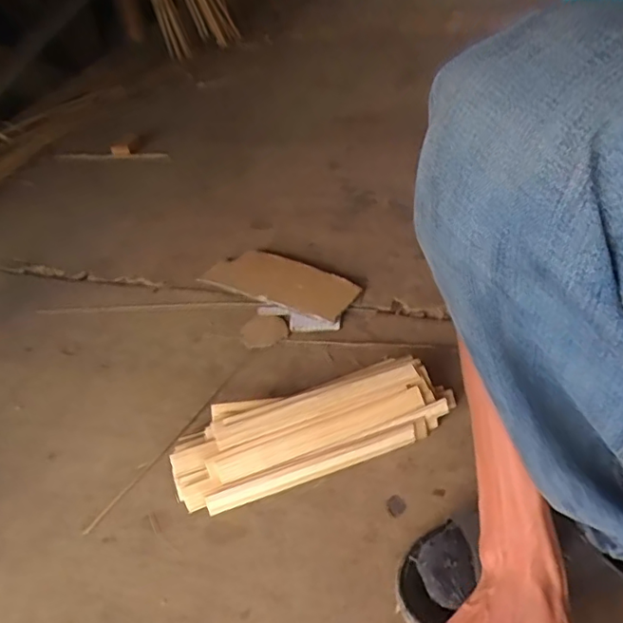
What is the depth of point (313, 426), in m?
0.597
